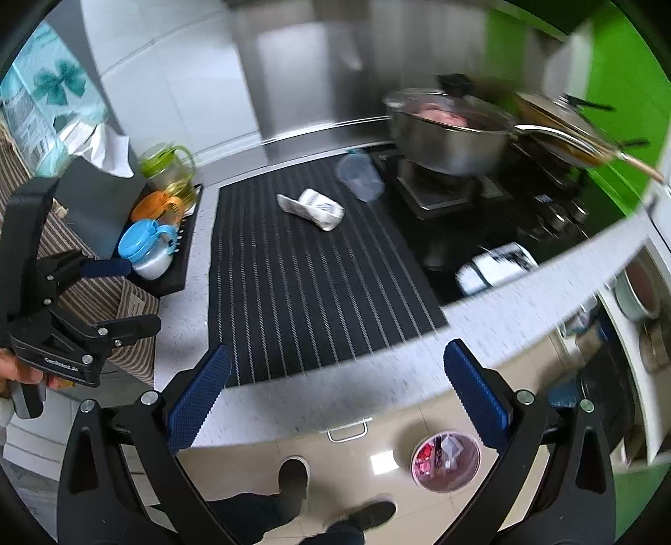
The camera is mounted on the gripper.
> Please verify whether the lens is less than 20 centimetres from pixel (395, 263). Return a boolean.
false
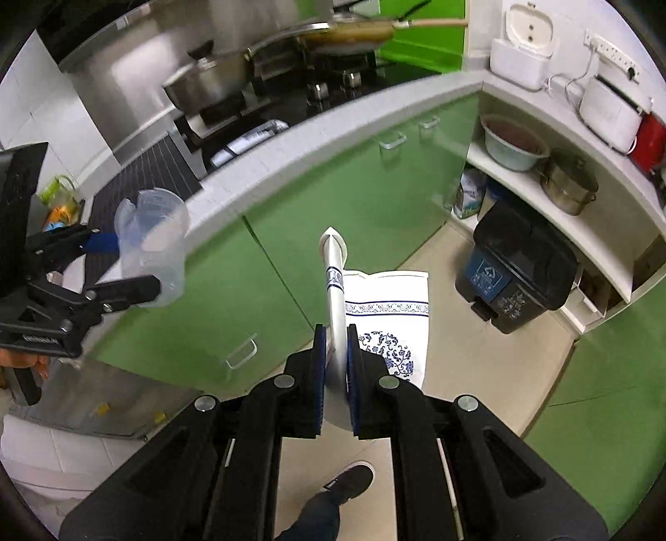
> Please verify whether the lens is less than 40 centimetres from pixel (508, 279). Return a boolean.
false
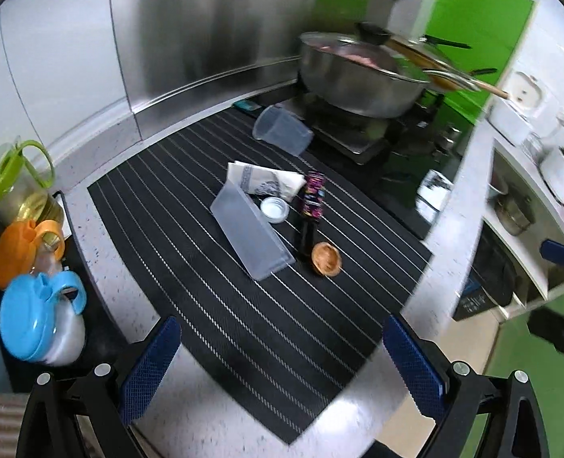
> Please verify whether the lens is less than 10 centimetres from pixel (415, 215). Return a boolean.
false
